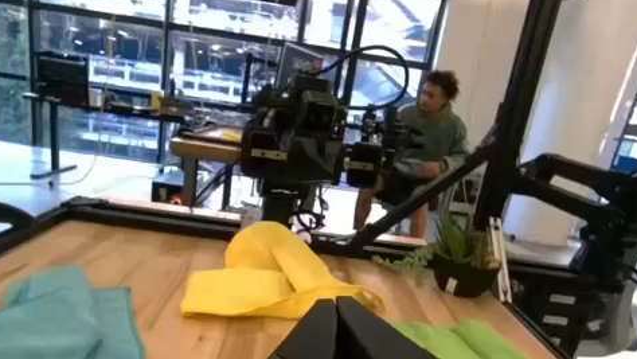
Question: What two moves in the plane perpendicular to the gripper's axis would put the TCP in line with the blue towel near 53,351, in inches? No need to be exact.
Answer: Move the gripper 8 in left and 6 in down.

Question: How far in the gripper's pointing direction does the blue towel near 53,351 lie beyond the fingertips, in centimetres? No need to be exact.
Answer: Around 21 cm to go.

